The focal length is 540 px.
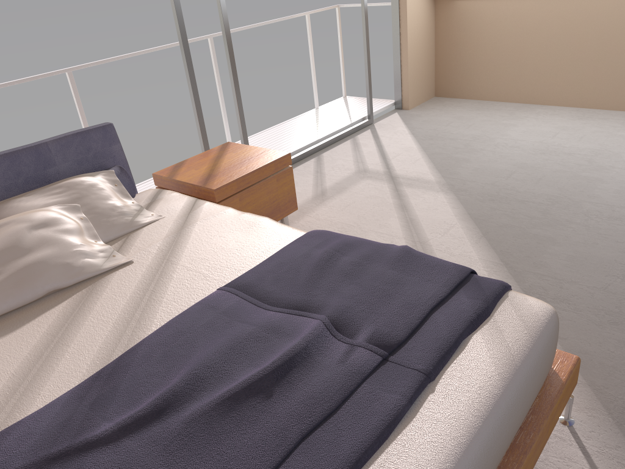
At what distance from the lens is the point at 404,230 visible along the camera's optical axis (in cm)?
346

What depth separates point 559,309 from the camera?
2.59 metres

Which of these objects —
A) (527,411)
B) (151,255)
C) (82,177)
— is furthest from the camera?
(82,177)

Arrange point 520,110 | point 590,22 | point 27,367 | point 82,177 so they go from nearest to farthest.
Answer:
point 27,367, point 82,177, point 590,22, point 520,110

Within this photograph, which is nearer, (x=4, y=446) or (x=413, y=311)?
(x=4, y=446)

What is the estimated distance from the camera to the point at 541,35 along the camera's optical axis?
17.3 ft

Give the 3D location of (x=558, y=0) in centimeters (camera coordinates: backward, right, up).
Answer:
(-504, 229, 218)

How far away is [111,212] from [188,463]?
154 centimetres

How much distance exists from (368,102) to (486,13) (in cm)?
152

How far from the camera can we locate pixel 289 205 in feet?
11.2

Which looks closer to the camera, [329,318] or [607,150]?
[329,318]

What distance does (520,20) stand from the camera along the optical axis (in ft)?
17.5

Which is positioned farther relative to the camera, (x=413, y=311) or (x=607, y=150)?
(x=607, y=150)

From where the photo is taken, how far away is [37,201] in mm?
2424

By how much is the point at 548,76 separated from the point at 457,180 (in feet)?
7.07

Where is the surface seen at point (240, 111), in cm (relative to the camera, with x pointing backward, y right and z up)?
(-418, -56, 95)

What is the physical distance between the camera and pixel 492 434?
4.45 feet

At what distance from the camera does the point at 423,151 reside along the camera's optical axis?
470 cm

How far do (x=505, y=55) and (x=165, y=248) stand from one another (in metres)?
4.56

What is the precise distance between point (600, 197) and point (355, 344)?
273cm

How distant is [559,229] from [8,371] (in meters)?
2.94

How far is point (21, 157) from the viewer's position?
101 inches

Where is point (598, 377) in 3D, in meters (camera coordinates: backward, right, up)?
(-2.18, 1.15, -0.58)
